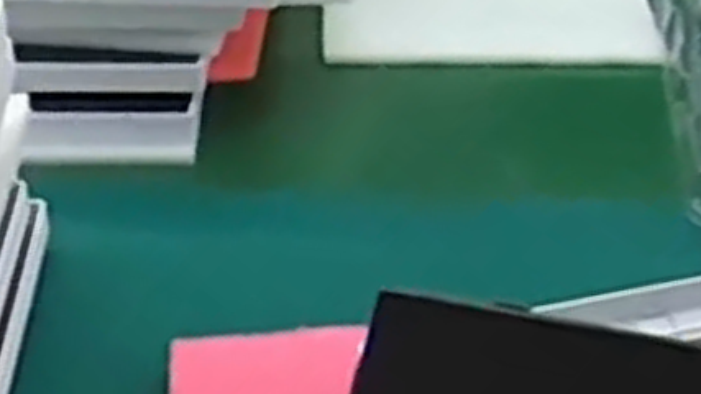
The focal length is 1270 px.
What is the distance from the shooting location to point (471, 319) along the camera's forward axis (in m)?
0.248

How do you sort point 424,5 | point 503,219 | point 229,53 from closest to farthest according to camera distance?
point 503,219 → point 229,53 → point 424,5

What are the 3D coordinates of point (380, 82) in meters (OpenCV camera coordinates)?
(0.021, -0.079, 0.882)

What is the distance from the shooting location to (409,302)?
246mm

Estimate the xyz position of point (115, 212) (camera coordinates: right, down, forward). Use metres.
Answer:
(-0.133, 0.009, 0.746)

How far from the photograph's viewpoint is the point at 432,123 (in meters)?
0.881

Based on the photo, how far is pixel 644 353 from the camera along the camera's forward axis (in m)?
0.253

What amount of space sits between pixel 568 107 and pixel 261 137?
21.3 cm

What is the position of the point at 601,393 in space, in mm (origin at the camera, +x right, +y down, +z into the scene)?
(51, 40, 256)

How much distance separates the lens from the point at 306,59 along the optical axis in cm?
87.5

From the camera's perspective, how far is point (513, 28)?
3.431ft

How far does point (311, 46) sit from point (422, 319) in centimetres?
64.0

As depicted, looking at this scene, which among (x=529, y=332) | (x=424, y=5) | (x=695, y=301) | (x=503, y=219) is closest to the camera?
(x=529, y=332)

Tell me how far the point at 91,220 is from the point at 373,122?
0.227 metres

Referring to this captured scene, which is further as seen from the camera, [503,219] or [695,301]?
[503,219]

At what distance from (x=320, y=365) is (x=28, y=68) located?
28.1 centimetres

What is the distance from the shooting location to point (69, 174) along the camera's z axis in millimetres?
768

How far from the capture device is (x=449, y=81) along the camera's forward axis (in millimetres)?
873

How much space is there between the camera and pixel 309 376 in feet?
1.991

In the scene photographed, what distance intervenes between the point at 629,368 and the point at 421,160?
2.105 ft

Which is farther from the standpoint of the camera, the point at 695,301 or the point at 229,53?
the point at 229,53

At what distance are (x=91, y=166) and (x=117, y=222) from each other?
0.181ft
